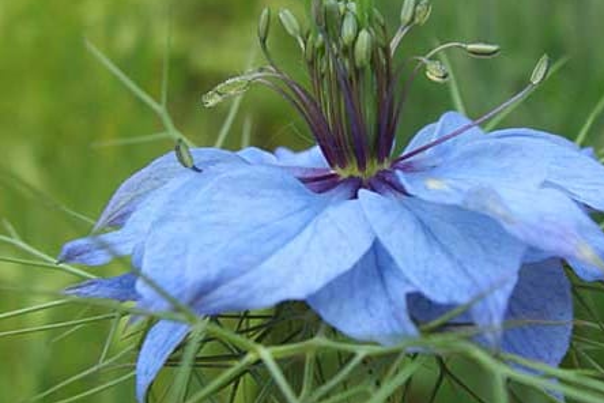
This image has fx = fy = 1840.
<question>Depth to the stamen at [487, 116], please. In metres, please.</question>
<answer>0.130 metres</answer>
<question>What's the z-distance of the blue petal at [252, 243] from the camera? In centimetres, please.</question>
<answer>11.5 centimetres</answer>
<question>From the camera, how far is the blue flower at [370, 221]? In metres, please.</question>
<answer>0.117 metres</answer>
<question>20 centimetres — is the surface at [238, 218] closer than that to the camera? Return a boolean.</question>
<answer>True</answer>
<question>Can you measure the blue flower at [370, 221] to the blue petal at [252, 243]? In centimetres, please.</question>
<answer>0.8 centimetres</answer>
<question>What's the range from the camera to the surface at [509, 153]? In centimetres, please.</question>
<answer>12.4 centimetres</answer>
